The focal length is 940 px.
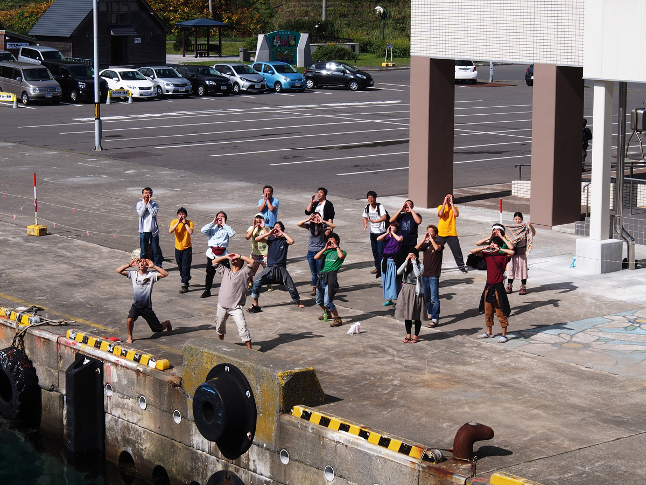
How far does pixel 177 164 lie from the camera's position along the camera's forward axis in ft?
94.9

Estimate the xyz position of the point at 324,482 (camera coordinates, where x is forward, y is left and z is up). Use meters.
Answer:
(9.27, -0.01, -2.37)

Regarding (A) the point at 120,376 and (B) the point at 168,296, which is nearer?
(A) the point at 120,376

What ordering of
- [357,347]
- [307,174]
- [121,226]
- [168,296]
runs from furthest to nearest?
[307,174], [121,226], [168,296], [357,347]

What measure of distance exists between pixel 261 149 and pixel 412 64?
34.0 ft

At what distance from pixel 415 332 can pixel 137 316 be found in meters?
3.75

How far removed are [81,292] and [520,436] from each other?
8241mm

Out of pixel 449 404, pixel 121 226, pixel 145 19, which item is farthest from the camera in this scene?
pixel 145 19

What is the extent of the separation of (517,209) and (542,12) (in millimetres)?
4929

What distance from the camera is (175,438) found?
11.1 meters

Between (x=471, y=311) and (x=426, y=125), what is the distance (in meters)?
8.96

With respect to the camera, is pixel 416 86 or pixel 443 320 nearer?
pixel 443 320

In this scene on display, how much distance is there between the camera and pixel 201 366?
1060 cm

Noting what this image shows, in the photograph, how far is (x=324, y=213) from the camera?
15.5m

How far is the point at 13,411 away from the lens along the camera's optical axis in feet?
42.2

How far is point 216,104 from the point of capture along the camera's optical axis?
44.8 m

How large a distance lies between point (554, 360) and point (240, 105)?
3443 centimetres

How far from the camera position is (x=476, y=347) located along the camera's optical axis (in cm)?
1252

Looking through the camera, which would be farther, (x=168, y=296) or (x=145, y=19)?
(x=145, y=19)

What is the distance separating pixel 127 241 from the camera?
61.5 feet

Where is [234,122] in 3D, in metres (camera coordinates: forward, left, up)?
(38.59, 3.62, 4.92)

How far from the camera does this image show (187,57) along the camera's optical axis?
68.4m

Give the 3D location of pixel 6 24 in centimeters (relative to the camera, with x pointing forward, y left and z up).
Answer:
(7931, 2670, 1838)
